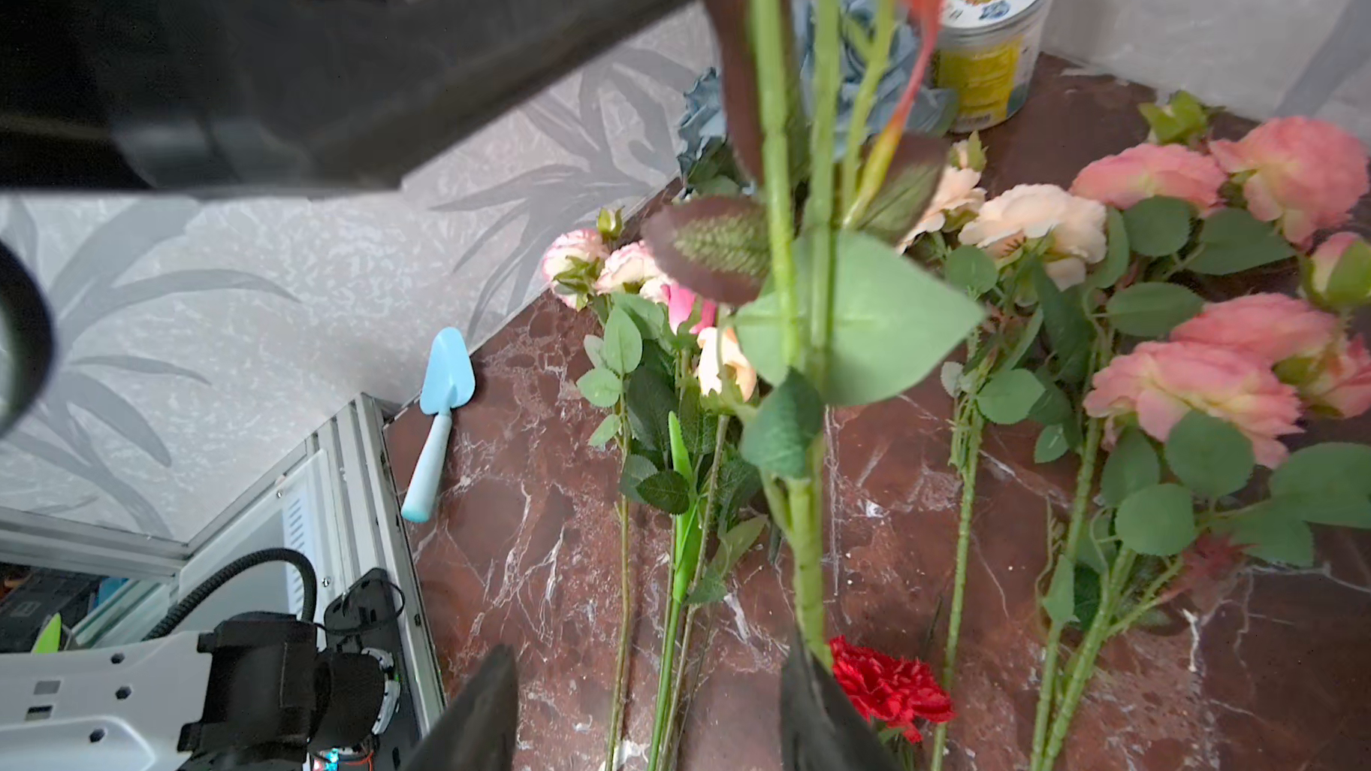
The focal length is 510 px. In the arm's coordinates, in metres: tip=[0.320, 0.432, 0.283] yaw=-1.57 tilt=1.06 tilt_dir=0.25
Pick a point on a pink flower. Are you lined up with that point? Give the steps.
Pink flower: pixel (1174, 378)
Spot straight below the gripper: (822, 695)
Error right in the picture: about 0.198 m
Error up in the picture: about 0.127 m
Picture right, in the arm's axes = (cos(yaw), sin(yaw)) = (cos(-1.57), sin(-1.57)) = (0.001, -1.000)
Picture up, in the arm's axes = (-sin(yaw), cos(yaw)) = (1.000, 0.001)
Move = error right * picture right + error up * picture up = 0.198 * (0.001, -1.000) + 0.127 * (1.000, 0.001) = (0.127, -0.198) m
Target = tip + move = (0.320, 0.432) + (0.127, -0.198) = (0.447, 0.234) m
Length of the move = sqrt(0.127^2 + (-0.198)^2) = 0.235 m
Lined up (within 0.02 m)? 0.235 >= 0.02, so no
